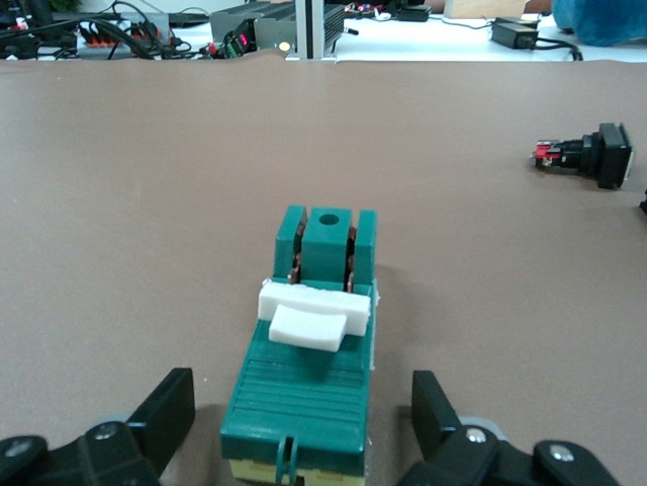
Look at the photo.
the white toggle depth estimate (cm): 13
the spot at pixel (313, 245) → the spot at pixel (195, 392) length (cm): 8
the spot at pixel (52, 198) vs the spot at pixel (133, 248) closest: spot at pixel (133, 248)
